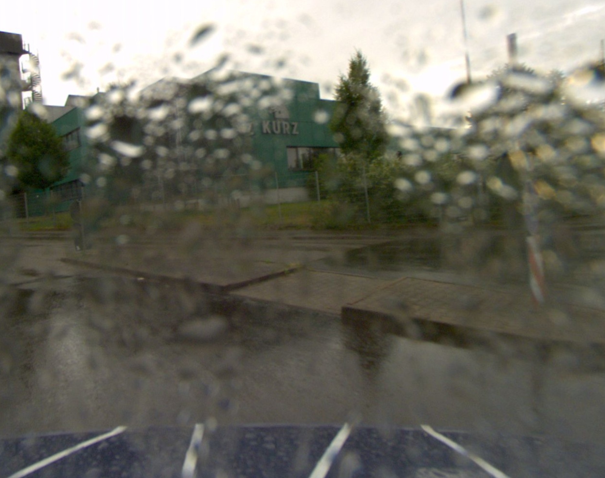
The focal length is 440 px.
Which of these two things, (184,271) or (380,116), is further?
(380,116)

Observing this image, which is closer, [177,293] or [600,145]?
[177,293]

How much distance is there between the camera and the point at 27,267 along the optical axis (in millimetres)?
10141

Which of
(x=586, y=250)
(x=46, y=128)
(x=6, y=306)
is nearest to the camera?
(x=6, y=306)

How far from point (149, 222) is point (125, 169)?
14.6ft

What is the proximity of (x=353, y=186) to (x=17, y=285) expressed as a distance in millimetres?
12649

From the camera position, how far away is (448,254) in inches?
766

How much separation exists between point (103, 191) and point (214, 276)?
25.0 metres

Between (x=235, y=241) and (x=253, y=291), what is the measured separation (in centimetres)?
798

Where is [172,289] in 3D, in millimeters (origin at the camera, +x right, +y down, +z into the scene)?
(-2315, 901, 7570)

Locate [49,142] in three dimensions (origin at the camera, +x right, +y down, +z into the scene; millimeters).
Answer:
(-16864, -6321, 26158)

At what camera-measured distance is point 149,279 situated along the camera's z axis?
809 cm

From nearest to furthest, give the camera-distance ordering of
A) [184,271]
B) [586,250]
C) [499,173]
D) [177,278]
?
1. [177,278]
2. [184,271]
3. [499,173]
4. [586,250]

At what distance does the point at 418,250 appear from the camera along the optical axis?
61.1ft

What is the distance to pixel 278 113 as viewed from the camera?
85.9 feet

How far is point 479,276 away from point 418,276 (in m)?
2.01

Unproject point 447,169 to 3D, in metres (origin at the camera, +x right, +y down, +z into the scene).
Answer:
(5.43, -2.82, 19.00)

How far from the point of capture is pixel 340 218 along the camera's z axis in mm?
16511

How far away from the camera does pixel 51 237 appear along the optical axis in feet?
57.8

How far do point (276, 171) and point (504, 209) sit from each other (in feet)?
38.4

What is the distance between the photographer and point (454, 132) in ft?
172

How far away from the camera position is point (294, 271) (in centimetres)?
888

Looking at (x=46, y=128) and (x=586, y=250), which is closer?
(x=586, y=250)
